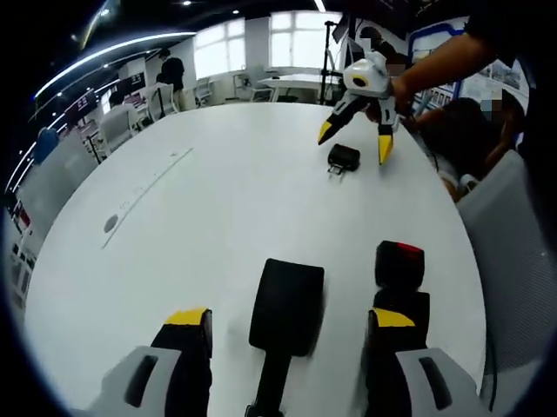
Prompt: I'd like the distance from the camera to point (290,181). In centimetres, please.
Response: 26.6

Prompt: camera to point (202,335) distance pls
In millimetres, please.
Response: 73

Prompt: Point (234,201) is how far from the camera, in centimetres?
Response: 24.1

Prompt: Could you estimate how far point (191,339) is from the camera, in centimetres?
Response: 6.8

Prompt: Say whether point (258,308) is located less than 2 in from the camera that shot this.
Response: No

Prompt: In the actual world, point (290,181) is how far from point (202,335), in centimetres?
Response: 23.1

